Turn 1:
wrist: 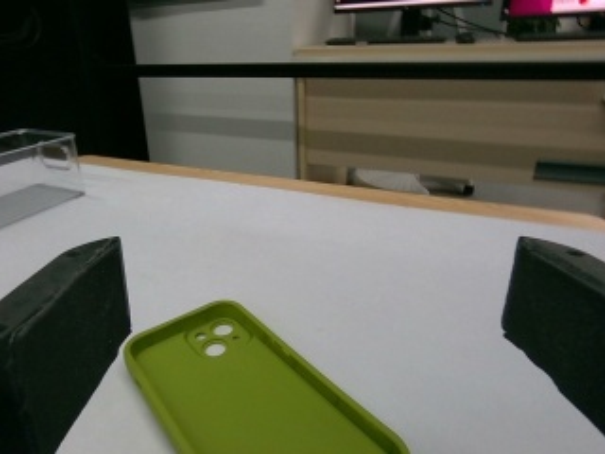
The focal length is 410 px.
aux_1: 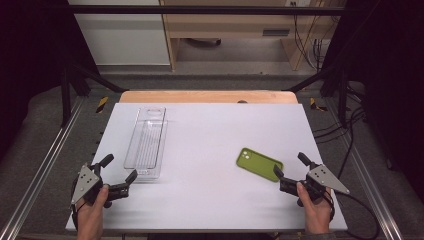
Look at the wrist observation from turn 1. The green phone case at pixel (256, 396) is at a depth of 20.5 cm.
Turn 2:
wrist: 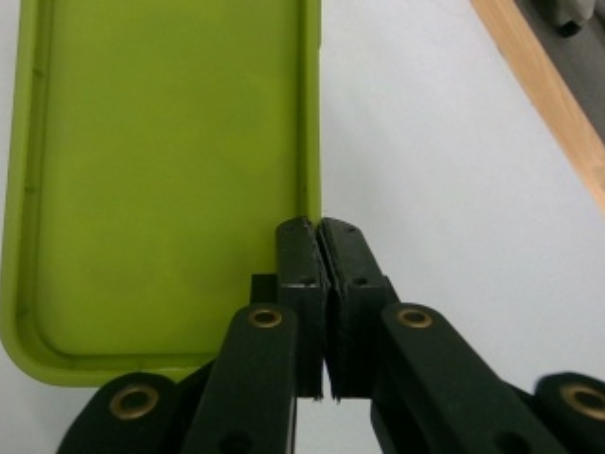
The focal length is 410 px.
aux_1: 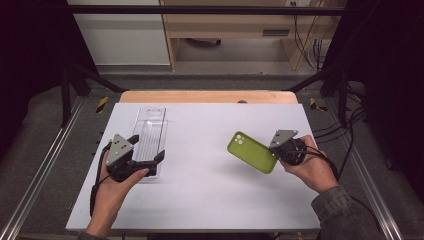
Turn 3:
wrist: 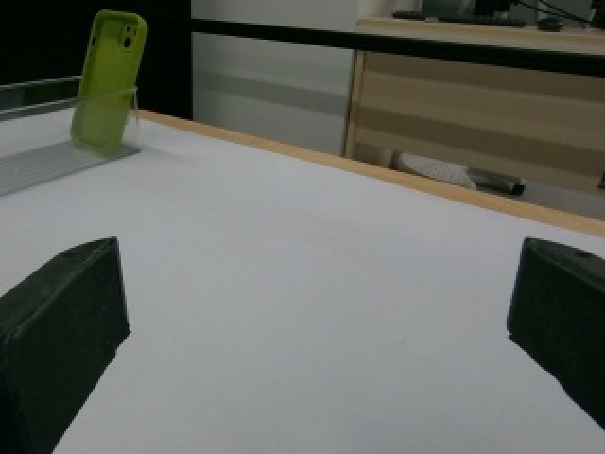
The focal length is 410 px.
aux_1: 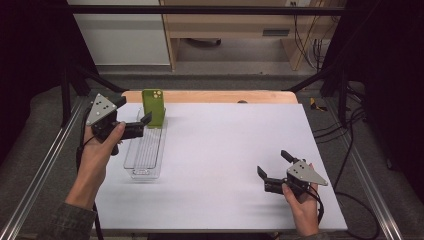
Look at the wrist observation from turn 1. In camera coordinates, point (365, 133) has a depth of 151.2 cm.
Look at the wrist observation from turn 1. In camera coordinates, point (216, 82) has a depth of 161.9 cm.
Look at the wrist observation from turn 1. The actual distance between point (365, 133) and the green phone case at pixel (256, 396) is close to 139.8 cm.
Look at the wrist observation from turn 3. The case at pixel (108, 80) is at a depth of 44.8 cm.
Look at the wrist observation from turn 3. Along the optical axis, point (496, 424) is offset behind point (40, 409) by 13.0 cm.
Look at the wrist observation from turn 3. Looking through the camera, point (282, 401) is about 19.2 cm away.
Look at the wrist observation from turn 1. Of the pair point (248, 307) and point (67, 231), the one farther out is point (67, 231).
